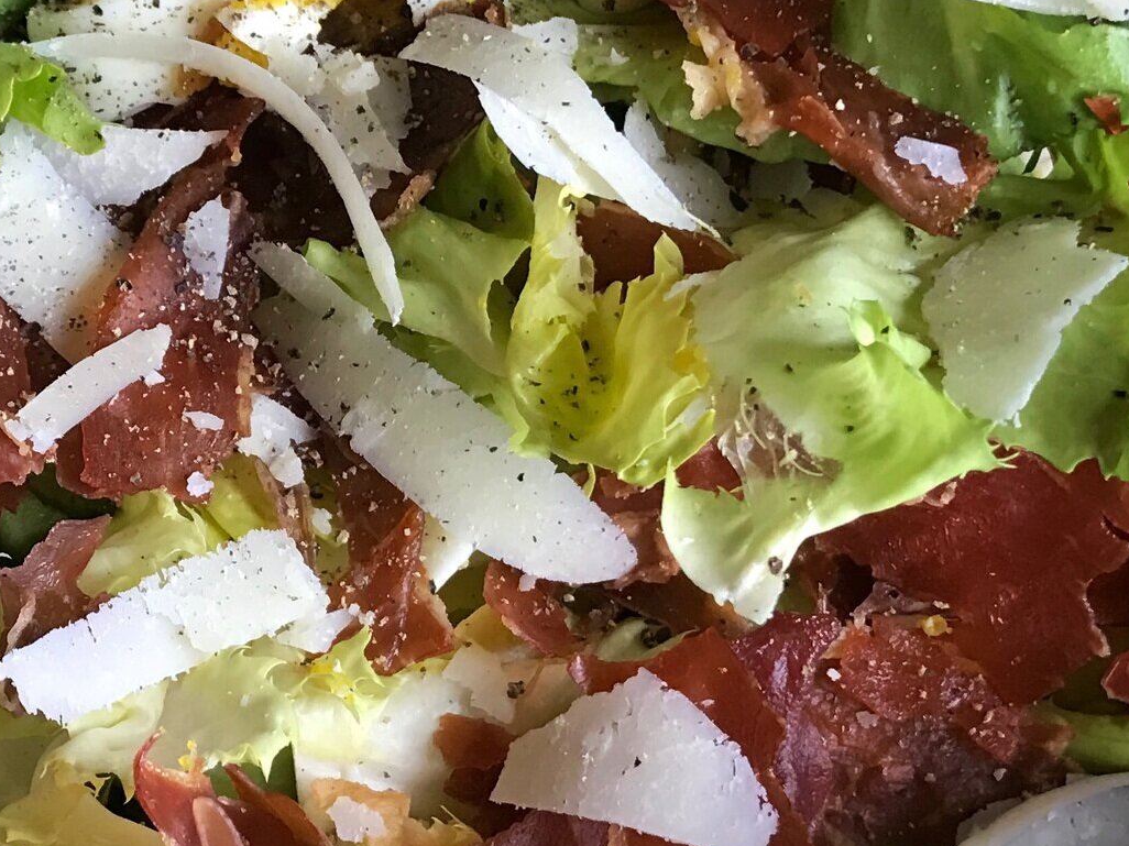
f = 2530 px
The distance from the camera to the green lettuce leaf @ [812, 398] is 11 inches.
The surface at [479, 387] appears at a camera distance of 12 inches.
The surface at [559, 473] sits 12 inches from the camera.
